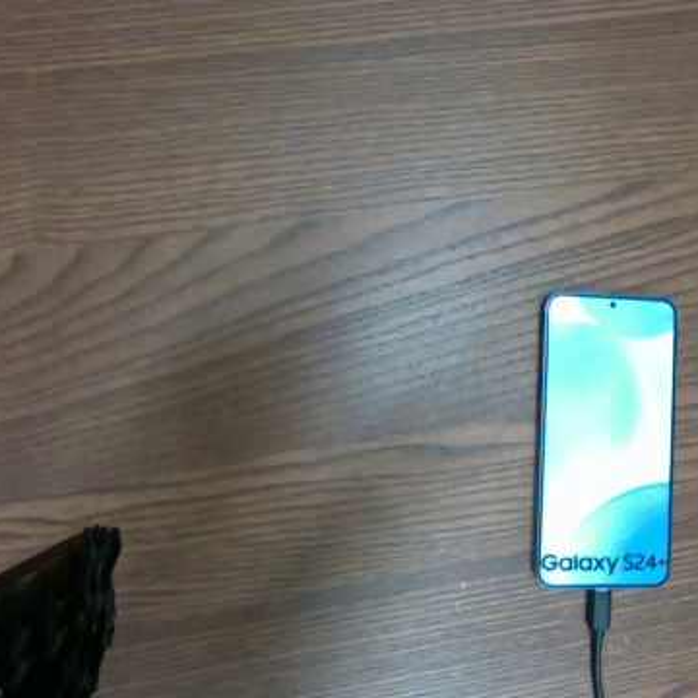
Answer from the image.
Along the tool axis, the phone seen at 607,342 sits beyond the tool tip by 9.3 inches.
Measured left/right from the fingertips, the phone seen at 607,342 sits 3.9 inches right.
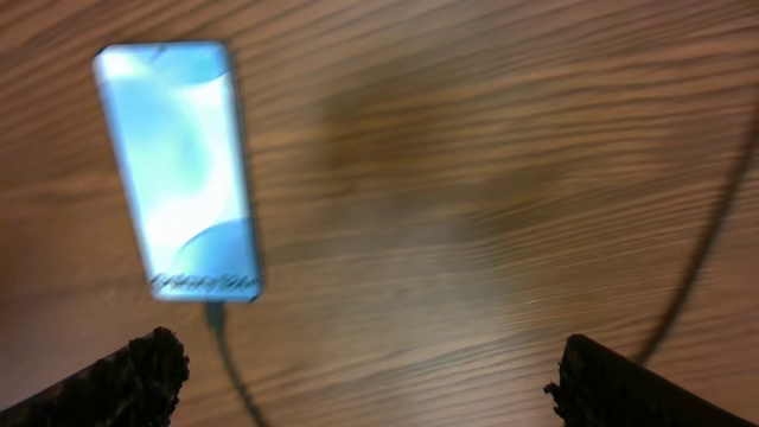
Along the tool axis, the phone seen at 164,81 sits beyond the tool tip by 5.8 inches.
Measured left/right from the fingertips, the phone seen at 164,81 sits 4.6 inches left.
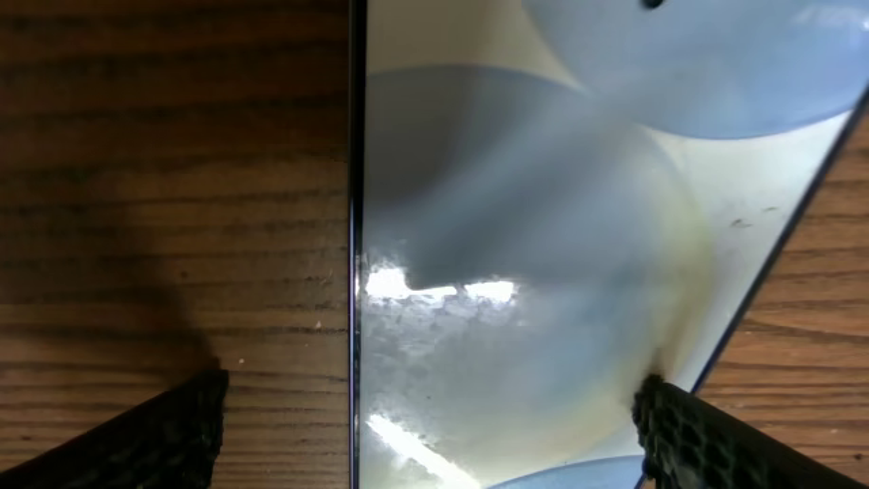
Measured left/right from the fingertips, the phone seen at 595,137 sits 1.1 inches right.
